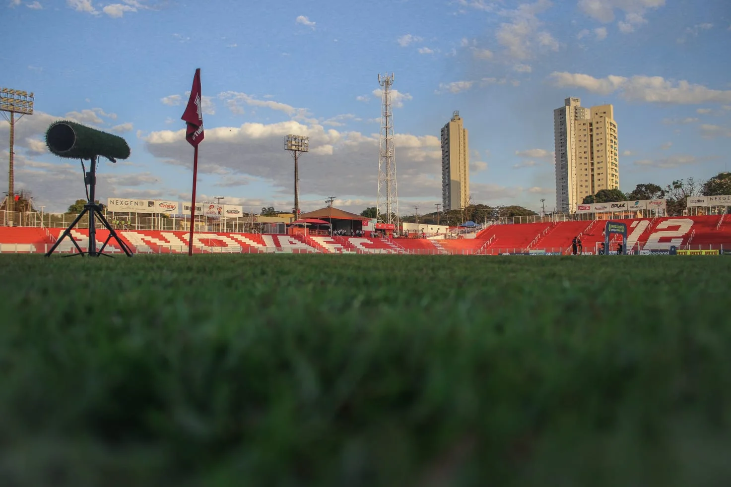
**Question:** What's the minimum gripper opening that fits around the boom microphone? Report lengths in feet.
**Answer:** 0.8 feet

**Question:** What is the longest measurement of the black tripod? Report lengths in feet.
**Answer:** 2.6 feet

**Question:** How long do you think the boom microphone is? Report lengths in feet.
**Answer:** 2.1 feet

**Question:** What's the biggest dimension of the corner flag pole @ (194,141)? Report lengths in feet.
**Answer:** 5.0 feet

